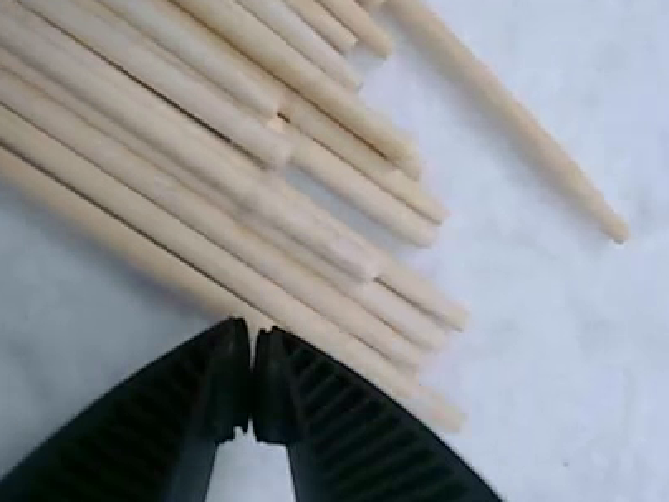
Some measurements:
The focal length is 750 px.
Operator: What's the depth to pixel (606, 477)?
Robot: 5.9 inches
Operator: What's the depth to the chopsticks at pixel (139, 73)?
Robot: 5.3 inches
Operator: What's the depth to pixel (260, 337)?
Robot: 5.2 inches
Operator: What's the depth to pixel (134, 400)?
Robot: 4.3 inches
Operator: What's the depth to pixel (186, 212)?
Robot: 5.3 inches
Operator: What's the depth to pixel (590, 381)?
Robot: 6.0 inches
